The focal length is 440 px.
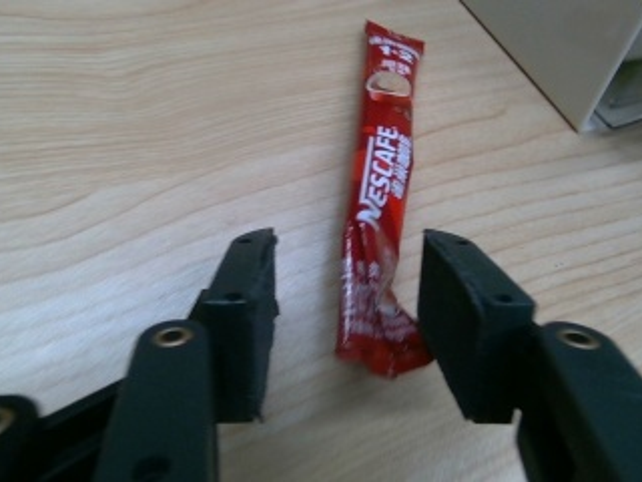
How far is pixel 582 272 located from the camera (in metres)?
0.14

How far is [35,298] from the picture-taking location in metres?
0.11

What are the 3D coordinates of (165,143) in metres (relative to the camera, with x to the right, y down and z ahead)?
(-0.050, -0.031, 0.137)

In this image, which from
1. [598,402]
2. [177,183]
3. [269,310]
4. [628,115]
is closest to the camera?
[598,402]

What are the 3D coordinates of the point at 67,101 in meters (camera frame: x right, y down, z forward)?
(-0.083, -0.045, 0.138)

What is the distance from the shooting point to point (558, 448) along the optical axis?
62 millimetres

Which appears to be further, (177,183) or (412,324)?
(177,183)

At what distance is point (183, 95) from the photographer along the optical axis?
0.491ft

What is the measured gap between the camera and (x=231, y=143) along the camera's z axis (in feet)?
0.47

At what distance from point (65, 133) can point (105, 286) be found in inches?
2.17

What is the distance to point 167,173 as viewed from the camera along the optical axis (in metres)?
0.13

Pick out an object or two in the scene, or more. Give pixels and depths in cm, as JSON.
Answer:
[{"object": "red coffee stick", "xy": [378, 205], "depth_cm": 12.6}]

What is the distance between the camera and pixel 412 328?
0.320ft

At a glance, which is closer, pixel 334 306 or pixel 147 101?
pixel 334 306

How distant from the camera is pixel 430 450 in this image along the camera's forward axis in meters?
0.11

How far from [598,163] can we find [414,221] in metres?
0.09

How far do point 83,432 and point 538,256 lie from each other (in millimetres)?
134

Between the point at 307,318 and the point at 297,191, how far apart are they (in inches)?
1.65
